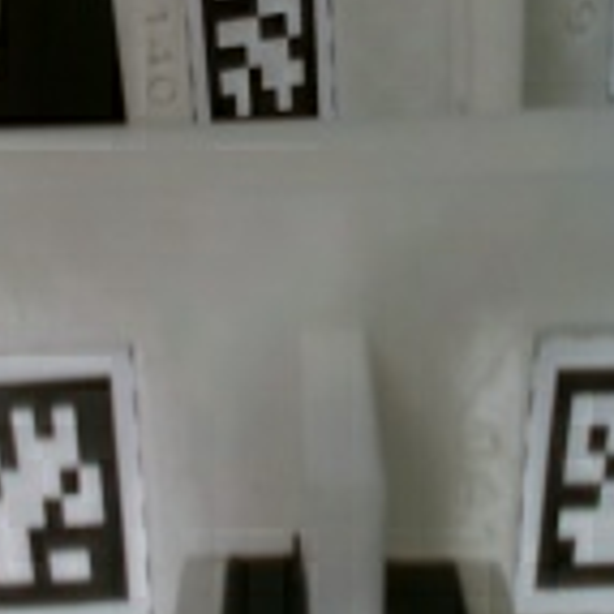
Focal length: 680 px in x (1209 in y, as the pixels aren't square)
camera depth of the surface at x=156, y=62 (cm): 12
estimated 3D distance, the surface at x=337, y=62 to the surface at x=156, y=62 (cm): 3
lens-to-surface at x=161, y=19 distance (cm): 12
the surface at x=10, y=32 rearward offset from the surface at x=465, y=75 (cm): 2
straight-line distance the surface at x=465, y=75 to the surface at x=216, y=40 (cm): 4
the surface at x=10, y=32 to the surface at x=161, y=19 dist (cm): 3
